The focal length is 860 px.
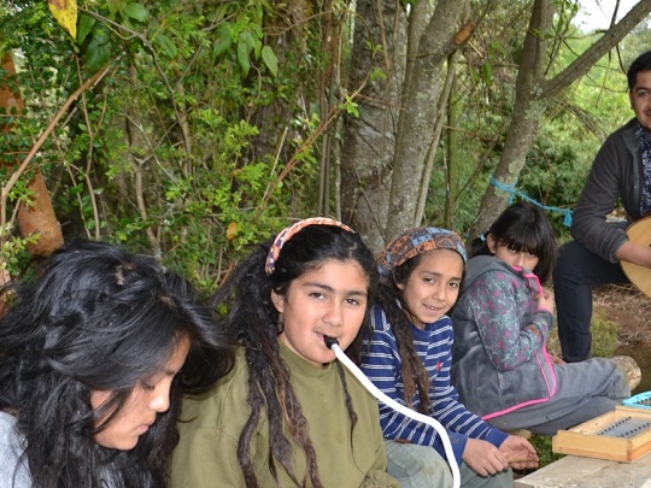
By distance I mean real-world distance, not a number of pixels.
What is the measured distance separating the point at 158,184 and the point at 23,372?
2.05m

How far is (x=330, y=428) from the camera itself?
213 cm

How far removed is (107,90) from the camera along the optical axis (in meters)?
2.73

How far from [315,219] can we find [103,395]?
0.83 m

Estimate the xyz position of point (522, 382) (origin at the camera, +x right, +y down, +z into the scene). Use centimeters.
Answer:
(71, 50, 306)

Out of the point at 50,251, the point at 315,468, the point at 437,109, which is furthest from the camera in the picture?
the point at 437,109

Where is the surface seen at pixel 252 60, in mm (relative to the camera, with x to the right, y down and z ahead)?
(-287, -732, 3514)

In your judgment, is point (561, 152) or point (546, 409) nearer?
point (546, 409)

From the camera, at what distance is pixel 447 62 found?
171 inches

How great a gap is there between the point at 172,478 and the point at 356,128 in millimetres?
2710

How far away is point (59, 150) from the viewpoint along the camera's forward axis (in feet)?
8.43

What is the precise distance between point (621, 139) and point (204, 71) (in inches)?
73.1

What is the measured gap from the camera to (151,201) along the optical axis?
354cm

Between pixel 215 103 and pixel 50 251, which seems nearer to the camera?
pixel 50 251

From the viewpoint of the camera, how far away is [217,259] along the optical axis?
3223 mm

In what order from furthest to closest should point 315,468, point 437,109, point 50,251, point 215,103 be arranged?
point 437,109 → point 215,103 → point 50,251 → point 315,468

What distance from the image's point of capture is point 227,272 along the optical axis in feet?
10.4

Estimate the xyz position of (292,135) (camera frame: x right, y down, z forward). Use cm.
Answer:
(-15, -50, 401)

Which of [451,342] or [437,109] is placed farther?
[437,109]

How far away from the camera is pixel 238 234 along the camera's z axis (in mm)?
2905

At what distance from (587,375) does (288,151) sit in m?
1.68

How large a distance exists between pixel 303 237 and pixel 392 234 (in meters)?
1.74

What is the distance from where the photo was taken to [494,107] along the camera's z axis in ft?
18.5
